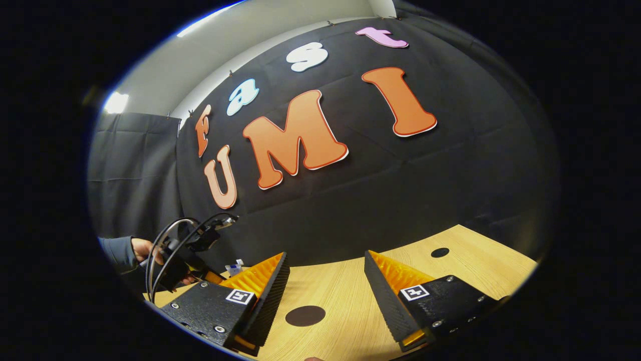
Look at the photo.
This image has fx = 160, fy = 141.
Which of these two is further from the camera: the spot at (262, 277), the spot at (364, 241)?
The spot at (364, 241).
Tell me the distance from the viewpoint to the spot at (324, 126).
Approximately 47.9cm.
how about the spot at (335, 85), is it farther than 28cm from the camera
Yes
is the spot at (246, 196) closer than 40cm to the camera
No
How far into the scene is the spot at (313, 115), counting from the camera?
It's about 48.8cm away.
